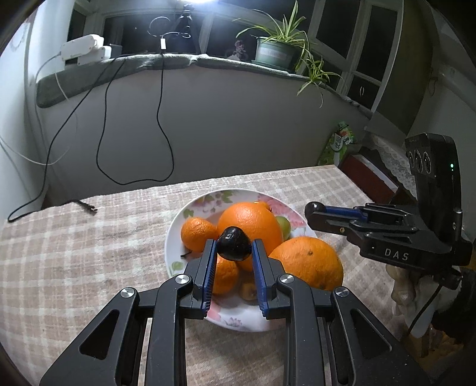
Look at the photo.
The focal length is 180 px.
With respect to the floral white plate seen at 178,220, the potted plant is positioned to the right in the frame.
To place the floral white plate seen at 178,220 at the green packet, the robot would have to move it horizontally to the right in the image.
With the small dark fruit seen at 233,246 as the reference, the green packet lies to the right in the picture.
